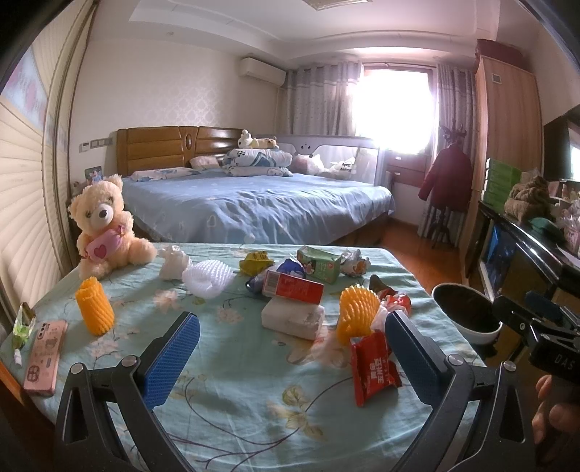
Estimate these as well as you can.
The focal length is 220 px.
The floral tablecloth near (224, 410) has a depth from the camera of 0.2 m.
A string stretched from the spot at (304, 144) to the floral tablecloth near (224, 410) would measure 2.6 m.
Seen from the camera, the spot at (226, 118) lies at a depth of 2.5 m.
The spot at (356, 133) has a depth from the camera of 2.7 m.
